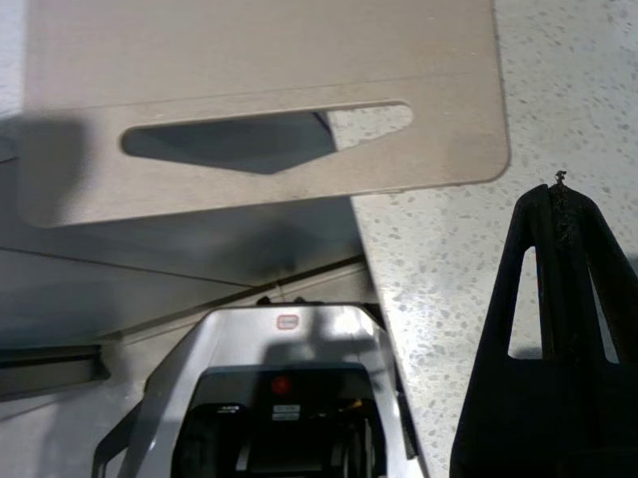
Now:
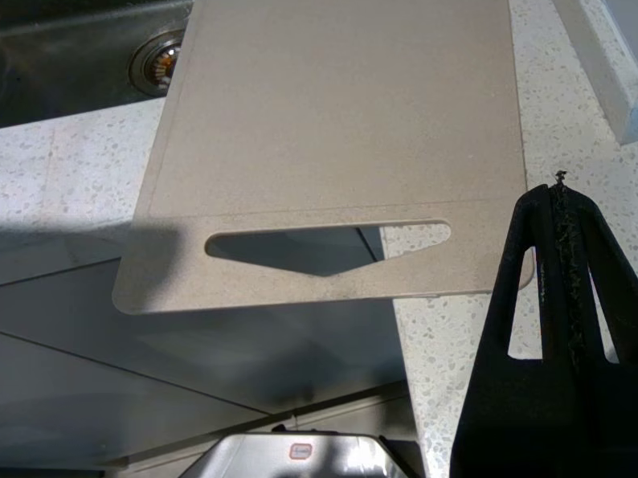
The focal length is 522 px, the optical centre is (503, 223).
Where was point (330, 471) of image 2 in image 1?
[319, 338]
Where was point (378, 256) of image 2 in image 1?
[333, 142]
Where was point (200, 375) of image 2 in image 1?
[170, 260]
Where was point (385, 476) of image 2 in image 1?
[372, 338]
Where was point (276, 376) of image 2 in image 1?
[251, 254]
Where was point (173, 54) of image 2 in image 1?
out of view
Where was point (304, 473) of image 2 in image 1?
[294, 341]
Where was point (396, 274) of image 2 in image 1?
[352, 168]
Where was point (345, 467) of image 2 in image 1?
[332, 333]
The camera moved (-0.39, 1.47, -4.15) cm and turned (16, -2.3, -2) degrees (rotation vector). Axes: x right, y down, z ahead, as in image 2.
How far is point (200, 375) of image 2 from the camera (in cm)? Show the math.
In image 1: (170, 260)
Lens distortion: small
Without the rotation = (170, 260) rotated by (-16, 2.3, 2) degrees = (177, 398)
Disparity in x = 177 - 200 = -23 px
Pixels from centre = 177 - 503 = -326 px
Depth = (focal length * move right - pixels from centre * move ahead) / disparity = (522 * (-0.39) - (-326) * (-4.15)) / (-23) = (-203.58 - 1352.9) / (-23) = -1556.48 / (-23) = 67.7 cm
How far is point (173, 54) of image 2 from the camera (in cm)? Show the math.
In image 1: out of view, so can't triangulate
Estimated depth ≈ 67.1 cm
